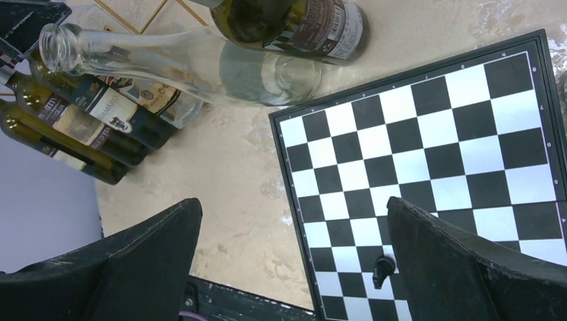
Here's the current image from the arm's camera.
Looking at the spot at (255,4) and the spot at (382,165), the camera sits closer to the spot at (255,4).
In the real scene, the spot at (449,244) and the spot at (382,165) are separated by 31.2 centimeters, point to point.
Of the spot at (8,290) and the spot at (259,214), nearest the camera position is the spot at (8,290).
